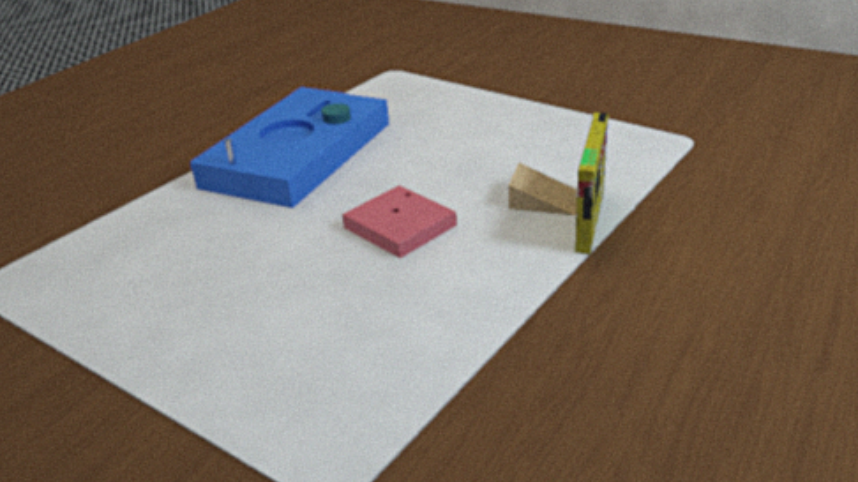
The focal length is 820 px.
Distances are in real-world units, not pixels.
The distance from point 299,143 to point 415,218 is 15.9 cm.
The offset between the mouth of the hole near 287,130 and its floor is 0.8 cm.
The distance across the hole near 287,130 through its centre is 5.1 cm.
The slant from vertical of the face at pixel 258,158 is 90 degrees.
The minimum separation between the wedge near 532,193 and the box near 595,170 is 0.6 cm.
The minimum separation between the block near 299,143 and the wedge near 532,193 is 16.9 cm.
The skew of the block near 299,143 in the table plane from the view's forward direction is 28 degrees.
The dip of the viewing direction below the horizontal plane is 33 degrees.
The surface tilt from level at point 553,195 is 22 degrees.
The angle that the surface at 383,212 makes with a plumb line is 89 degrees.
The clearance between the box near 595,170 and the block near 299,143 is 23.0 cm.
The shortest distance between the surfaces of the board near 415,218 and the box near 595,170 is 9.9 cm.
